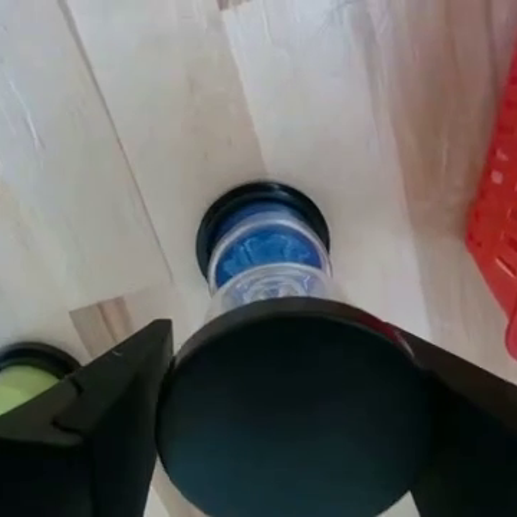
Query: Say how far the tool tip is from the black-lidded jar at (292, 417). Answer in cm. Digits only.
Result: 3.7
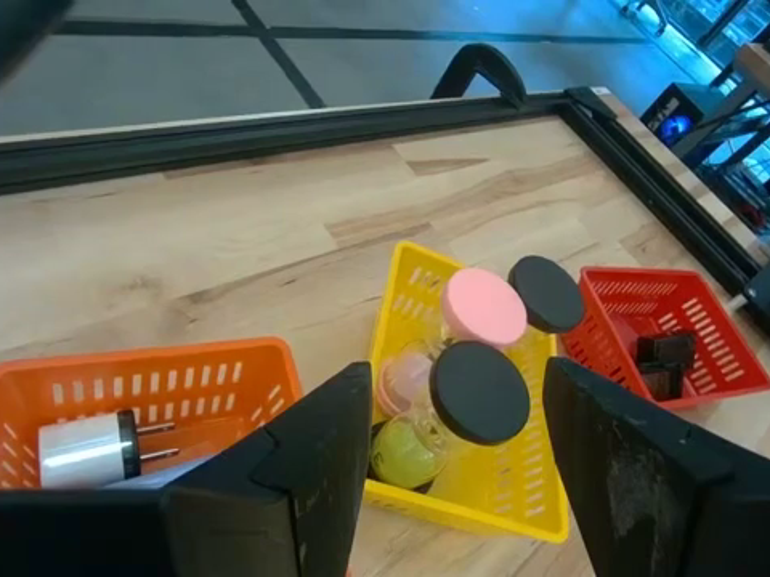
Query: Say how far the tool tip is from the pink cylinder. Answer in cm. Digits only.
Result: 14.0
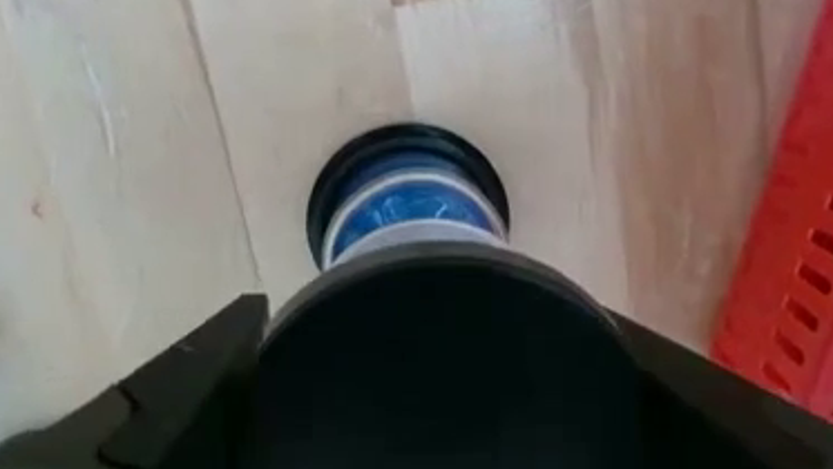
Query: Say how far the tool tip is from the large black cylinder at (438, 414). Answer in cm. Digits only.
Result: 3.5
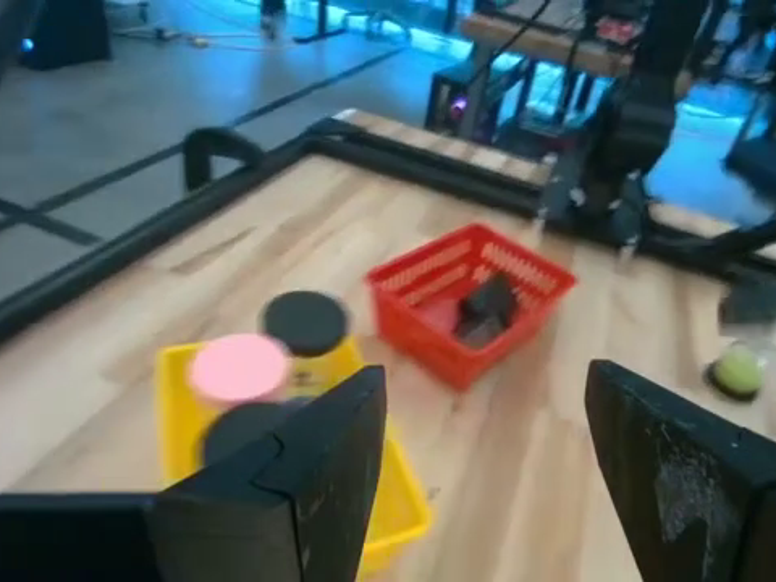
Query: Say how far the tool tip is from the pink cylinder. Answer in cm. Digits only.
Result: 17.2
